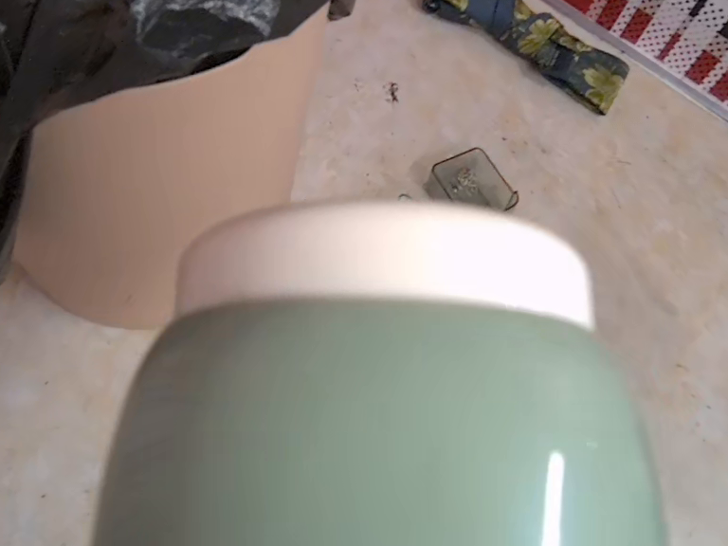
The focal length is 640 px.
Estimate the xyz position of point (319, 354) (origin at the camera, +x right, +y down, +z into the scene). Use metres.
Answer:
(-0.004, 0.006, 0.053)

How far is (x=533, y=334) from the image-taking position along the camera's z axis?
5.6 cm

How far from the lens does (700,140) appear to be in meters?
0.60

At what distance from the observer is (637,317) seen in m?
0.51

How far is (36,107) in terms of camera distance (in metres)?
0.18

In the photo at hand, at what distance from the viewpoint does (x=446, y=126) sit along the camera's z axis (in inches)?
21.66

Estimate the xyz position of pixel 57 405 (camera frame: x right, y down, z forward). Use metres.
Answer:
(-0.192, 0.076, 0.406)

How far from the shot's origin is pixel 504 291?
0.06 m

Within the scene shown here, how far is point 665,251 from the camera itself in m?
0.54

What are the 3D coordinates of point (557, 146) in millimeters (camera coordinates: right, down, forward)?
(172, -106, 563)

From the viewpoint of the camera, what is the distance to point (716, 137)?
60.1 centimetres

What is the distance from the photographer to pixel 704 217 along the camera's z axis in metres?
0.56

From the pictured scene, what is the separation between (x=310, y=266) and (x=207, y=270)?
0.01 metres
